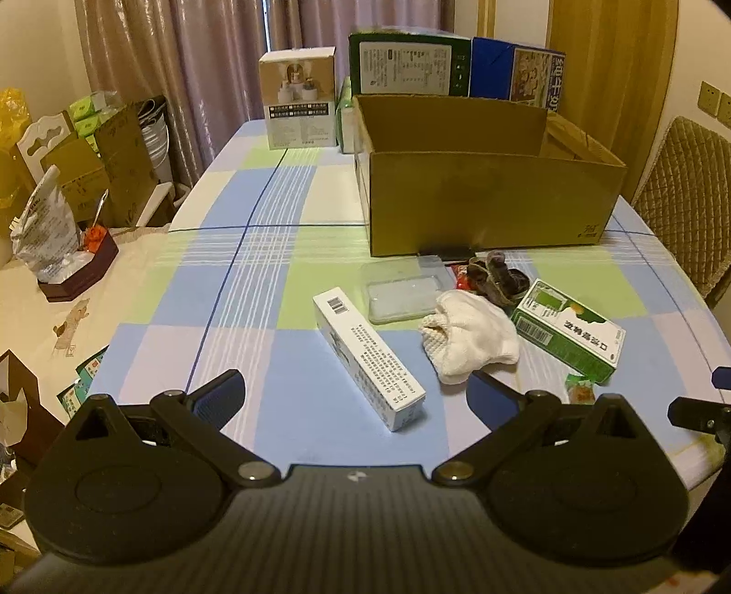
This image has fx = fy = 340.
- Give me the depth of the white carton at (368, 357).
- approx. 248 mm
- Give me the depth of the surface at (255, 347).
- approx. 302 mm
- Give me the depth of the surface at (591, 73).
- approx. 601 mm
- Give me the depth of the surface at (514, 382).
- approx. 267 mm
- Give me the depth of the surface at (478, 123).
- approx. 470 mm
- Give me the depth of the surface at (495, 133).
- approx. 482 mm
